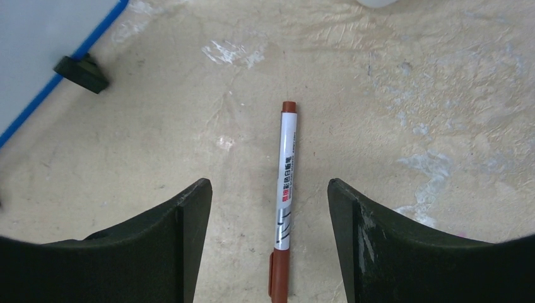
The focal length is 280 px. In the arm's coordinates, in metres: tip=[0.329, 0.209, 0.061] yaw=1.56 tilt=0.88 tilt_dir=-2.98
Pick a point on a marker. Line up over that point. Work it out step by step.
Marker: pixel (279, 258)
Where the gripper would land: (280, 197)
Gap right in the picture ≈ -0.001 m
Gap up in the picture ≈ -0.042 m
Picture right, in the arm's axes = (cos(yaw), sin(yaw)) = (cos(1.56), sin(1.56)) = (0.011, 1.000)
Picture up, in the arm's axes = (-sin(yaw), cos(yaw)) = (-1.000, 0.011)
Move = gap right · picture right + gap up · picture up = -0.001 · (0.011, 1.000) + (-0.042) · (-1.000, 0.011) = (0.042, -0.001) m
Target = tip + move = (0.329, 0.209) + (0.042, -0.001) = (0.371, 0.208) m
Length of the move = √(0.042² + (-0.001)²) = 0.042 m
Already lined up (within 0.02 m)? 0.042 ≥ 0.02, so no
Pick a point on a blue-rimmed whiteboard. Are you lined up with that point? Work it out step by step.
Blue-rimmed whiteboard: pixel (50, 28)
Where the gripper would land: (280, 197)
Gap right in the picture ≈ -0.136 m
Gap up in the picture ≈ 0.106 m
Picture right, in the arm's axes = (cos(yaw), sin(yaw)) = (cos(1.56), sin(1.56)) = (0.011, 1.000)
Picture up, in the arm's axes = (-sin(yaw), cos(yaw)) = (-1.000, 0.011)
Move = gap right · picture right + gap up · picture up = -0.136 · (0.011, 1.000) + 0.106 · (-1.000, 0.011) = (-0.107, -0.135) m
Target = tip + move = (0.329, 0.209) + (-0.107, -0.135) = (0.222, 0.074) m
Length of the move = √((-0.107)² + (-0.135)²) = 0.172 m
Lined up (within 0.02 m)? 0.172 ≥ 0.02, so no
